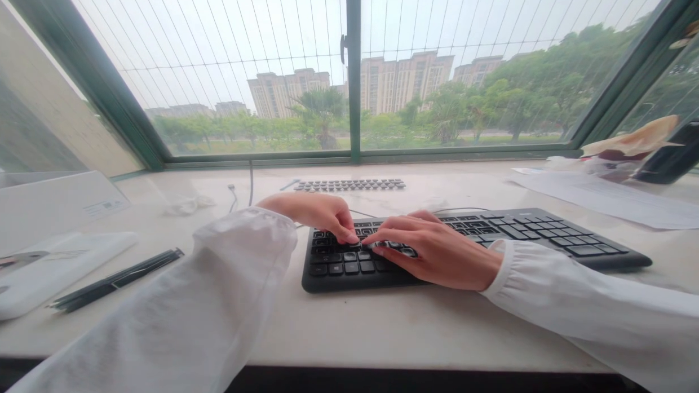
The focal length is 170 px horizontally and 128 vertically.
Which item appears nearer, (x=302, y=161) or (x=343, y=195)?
(x=343, y=195)

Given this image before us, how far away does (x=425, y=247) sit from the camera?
183 mm

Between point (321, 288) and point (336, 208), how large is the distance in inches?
4.99

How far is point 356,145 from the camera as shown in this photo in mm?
714

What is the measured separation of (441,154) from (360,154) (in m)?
0.359

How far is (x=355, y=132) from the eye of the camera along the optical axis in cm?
67.6

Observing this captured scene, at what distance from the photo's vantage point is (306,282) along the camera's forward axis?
7.73 inches

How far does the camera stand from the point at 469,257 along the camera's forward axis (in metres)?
0.174

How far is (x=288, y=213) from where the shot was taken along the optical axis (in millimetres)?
186

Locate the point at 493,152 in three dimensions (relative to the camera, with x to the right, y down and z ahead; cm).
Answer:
(63.9, -25.5, 80.2)

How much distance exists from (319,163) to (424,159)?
478 millimetres

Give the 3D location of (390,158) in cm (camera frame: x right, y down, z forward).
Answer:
(18.1, -22.2, 78.3)

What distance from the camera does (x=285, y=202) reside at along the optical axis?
183 millimetres

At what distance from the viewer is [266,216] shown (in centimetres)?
16.3

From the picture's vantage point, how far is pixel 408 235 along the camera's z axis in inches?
7.53

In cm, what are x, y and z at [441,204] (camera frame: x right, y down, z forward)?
(17.5, 2.0, 33.8)

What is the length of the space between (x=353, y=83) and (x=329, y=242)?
66.4cm

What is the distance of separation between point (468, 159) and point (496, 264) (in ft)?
2.669

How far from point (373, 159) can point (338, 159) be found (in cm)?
15.7
